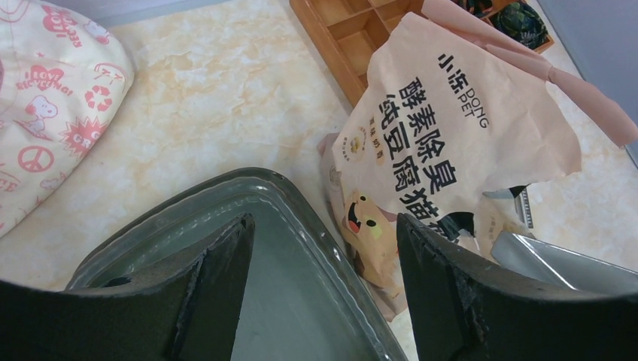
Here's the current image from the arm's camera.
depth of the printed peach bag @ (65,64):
37.2cm
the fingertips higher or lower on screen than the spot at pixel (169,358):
Higher
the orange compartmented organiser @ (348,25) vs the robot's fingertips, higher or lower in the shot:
Higher
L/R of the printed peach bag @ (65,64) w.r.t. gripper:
Left
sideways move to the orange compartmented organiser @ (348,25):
3.5cm to the right
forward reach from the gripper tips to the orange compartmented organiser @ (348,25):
40.6cm
